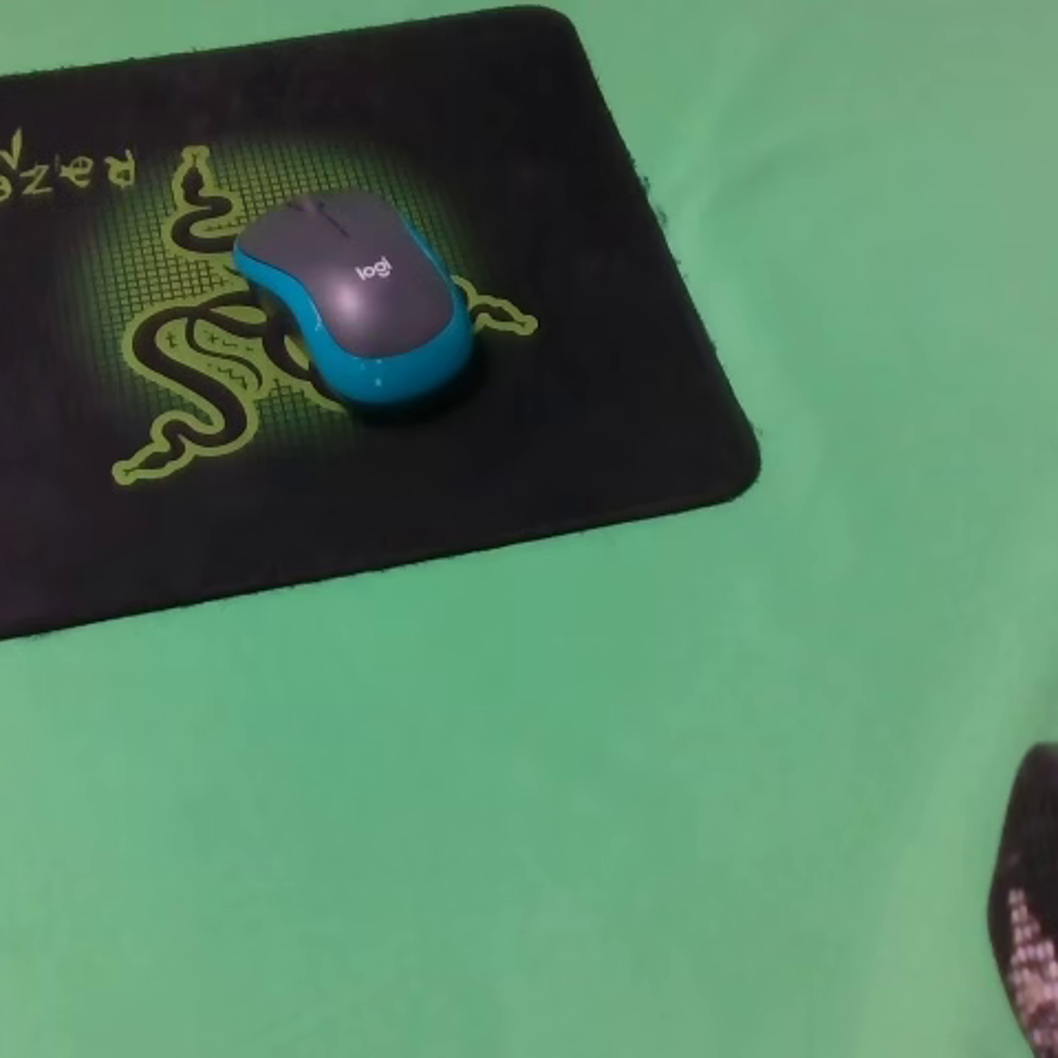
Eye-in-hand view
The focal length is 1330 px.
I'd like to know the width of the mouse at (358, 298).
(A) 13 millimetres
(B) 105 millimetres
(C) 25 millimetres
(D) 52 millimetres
(D)
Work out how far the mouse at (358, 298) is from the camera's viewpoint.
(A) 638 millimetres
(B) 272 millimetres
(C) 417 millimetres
(C)
